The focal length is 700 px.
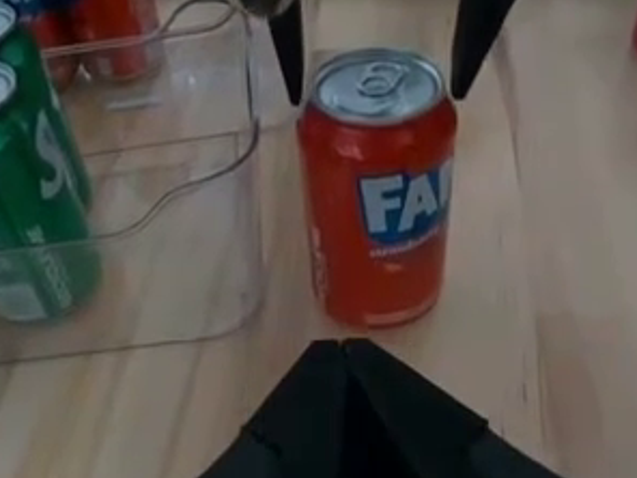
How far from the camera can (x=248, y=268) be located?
38.1 cm

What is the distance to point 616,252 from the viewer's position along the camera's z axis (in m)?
0.375

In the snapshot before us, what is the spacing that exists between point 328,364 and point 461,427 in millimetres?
24

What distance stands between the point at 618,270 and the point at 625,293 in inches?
0.65

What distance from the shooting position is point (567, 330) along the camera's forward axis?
0.340 meters

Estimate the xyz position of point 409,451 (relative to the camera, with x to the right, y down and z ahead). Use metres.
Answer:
(0.009, 0.021, 0.070)

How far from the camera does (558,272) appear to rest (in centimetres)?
36.7

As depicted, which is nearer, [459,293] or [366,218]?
[366,218]

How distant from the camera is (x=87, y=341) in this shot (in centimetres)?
35.0

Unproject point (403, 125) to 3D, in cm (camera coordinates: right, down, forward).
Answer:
(3.1, -4.2, 26.6)

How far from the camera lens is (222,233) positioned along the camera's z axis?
40.1cm

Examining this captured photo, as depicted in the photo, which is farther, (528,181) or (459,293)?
(528,181)

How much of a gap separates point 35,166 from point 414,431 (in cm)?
27.3

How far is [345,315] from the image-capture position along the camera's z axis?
0.340 meters

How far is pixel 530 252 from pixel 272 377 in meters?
0.154

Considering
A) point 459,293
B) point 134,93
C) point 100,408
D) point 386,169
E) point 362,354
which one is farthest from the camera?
point 134,93

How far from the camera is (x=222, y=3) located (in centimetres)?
61.6

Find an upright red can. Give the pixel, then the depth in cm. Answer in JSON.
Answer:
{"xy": [377, 184], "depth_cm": 27.7}
